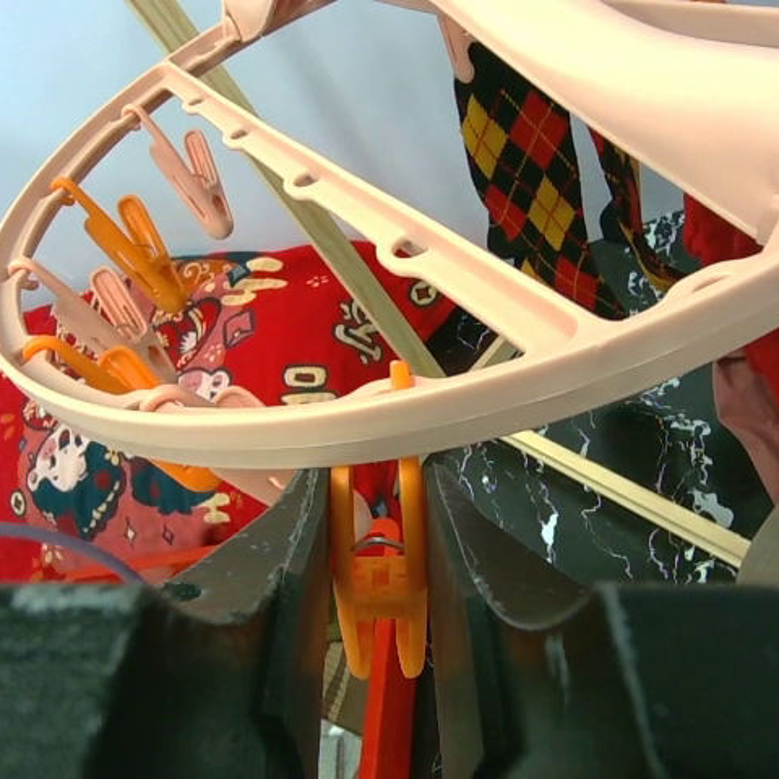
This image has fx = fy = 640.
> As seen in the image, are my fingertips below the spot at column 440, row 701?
no
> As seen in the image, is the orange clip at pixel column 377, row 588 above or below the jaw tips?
below
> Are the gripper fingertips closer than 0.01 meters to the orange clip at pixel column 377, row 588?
no
